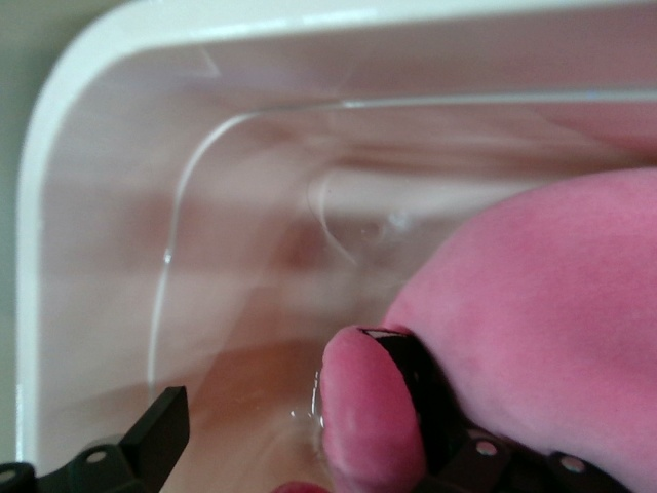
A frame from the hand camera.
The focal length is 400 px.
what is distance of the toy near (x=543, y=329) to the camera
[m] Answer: 0.112
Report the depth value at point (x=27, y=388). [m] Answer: 0.126
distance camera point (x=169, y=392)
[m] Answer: 0.140
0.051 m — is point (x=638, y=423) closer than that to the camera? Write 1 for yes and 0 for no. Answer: 0
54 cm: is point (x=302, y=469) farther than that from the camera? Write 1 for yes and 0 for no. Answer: 0
